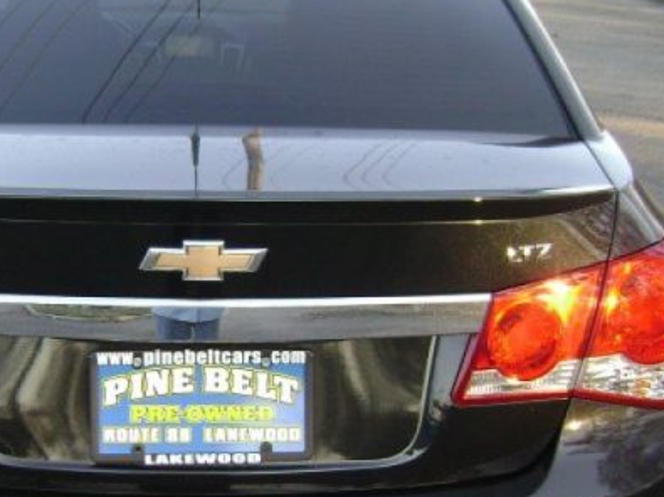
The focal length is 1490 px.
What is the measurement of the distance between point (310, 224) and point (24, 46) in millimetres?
1080

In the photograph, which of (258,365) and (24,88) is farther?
(24,88)

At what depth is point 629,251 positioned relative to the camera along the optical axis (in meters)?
2.64

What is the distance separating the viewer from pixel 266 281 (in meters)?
2.38

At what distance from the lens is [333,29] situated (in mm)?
3371

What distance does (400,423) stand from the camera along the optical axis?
249 centimetres

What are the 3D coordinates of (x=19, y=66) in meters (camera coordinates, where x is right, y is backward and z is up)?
(-0.66, -3.11, 0.38)

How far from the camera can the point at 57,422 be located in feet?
7.97

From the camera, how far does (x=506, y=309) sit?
2.49 metres

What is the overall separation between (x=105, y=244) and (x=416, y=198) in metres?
0.52

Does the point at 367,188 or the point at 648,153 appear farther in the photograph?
the point at 648,153

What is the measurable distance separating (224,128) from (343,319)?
0.58m

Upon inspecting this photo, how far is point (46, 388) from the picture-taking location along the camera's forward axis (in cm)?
241

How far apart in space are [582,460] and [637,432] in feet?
0.43

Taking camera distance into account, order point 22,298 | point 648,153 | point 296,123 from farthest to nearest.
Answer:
1. point 648,153
2. point 296,123
3. point 22,298

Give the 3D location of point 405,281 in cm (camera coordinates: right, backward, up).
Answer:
(12, -243, -5)

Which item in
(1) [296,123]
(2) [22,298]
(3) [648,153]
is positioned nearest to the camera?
(2) [22,298]

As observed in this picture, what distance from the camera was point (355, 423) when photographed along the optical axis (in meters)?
2.48

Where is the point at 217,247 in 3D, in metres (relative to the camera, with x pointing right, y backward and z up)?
(-0.18, -2.37, 0.00)

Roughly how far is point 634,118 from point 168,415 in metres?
9.09

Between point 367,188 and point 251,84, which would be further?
point 251,84

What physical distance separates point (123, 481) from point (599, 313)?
0.86 m

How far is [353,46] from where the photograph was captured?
329 cm
